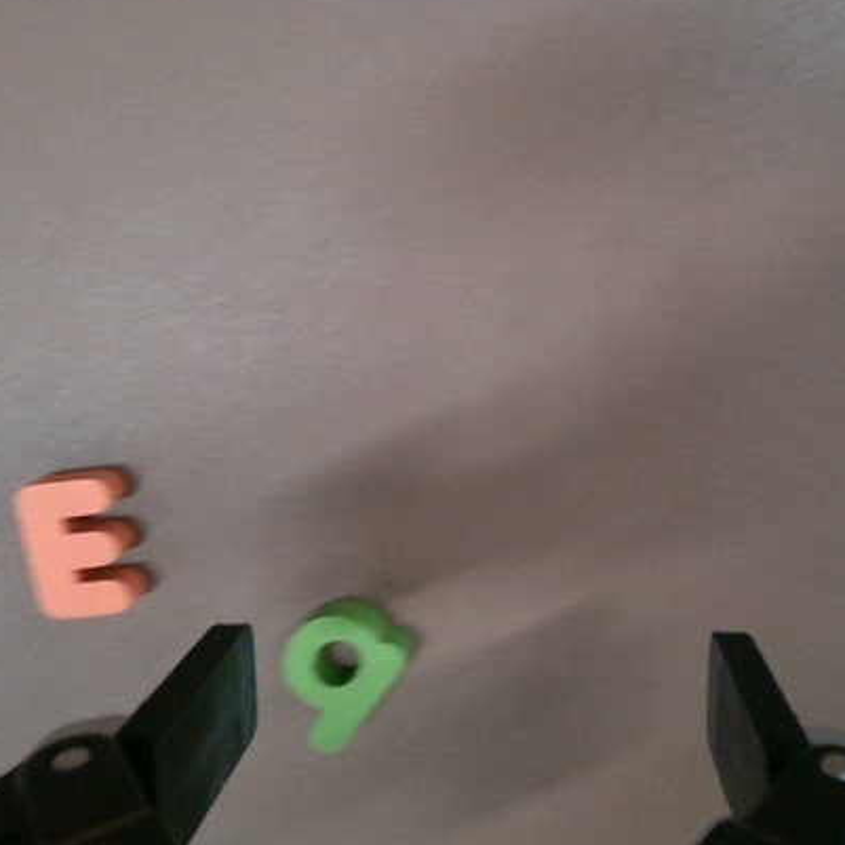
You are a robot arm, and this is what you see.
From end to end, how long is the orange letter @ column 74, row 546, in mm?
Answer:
approximately 32 millimetres
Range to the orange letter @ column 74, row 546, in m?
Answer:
approximately 0.176 metres
